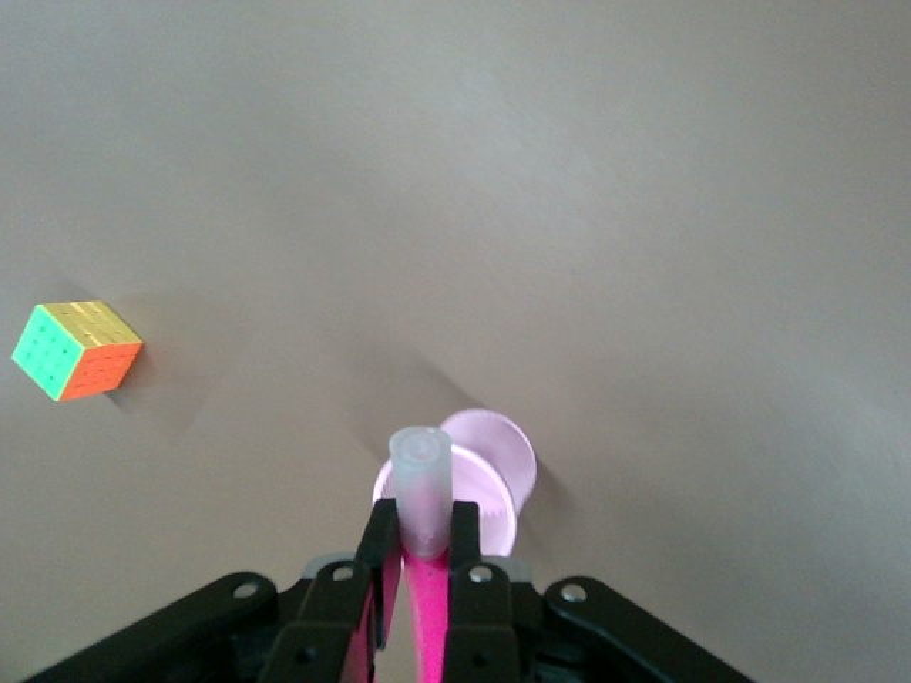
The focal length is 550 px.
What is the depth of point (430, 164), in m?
0.400
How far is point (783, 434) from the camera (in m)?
0.356
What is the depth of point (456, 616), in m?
0.103
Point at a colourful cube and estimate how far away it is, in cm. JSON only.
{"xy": [79, 349], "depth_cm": 44.1}
